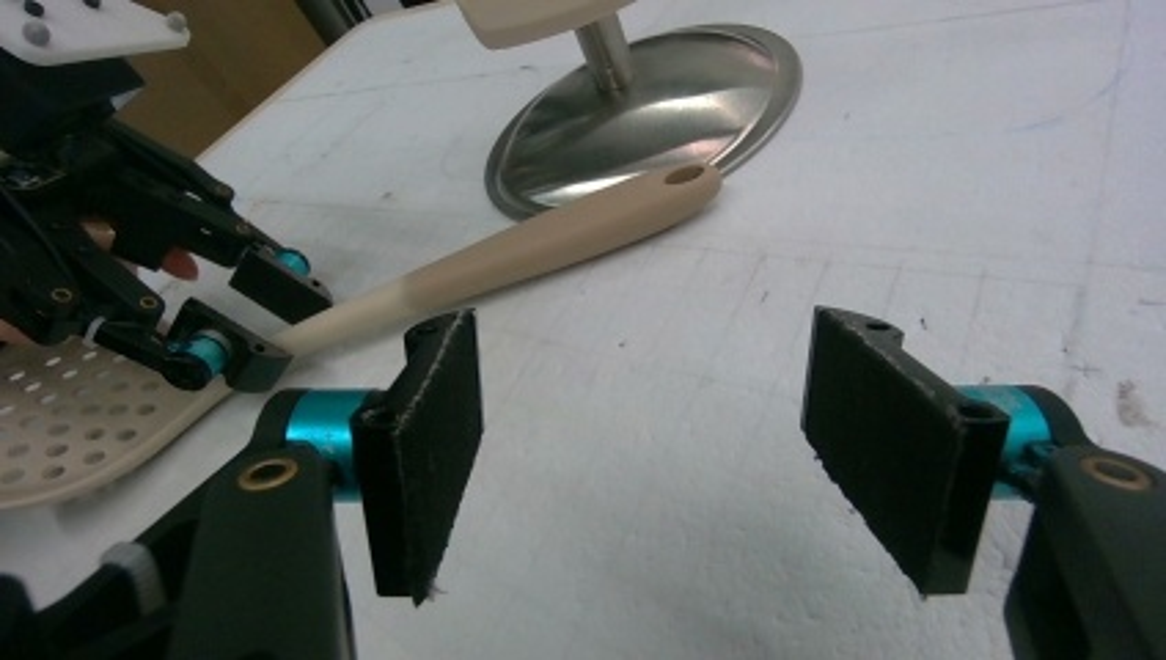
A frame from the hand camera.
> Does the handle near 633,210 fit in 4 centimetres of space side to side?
Yes
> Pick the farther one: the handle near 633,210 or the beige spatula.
beige spatula
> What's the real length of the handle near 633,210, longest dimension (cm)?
17.5
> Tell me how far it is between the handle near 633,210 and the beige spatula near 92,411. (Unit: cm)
24.1
